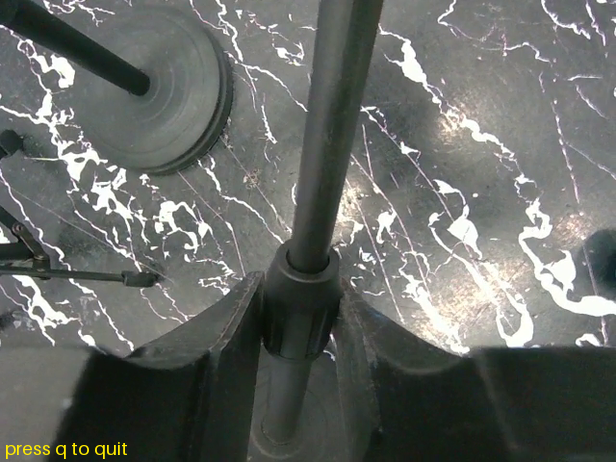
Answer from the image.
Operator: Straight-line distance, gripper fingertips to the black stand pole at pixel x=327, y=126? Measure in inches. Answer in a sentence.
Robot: The separation between the fingertips and the black stand pole at pixel x=327, y=126 measures 3.2 inches.
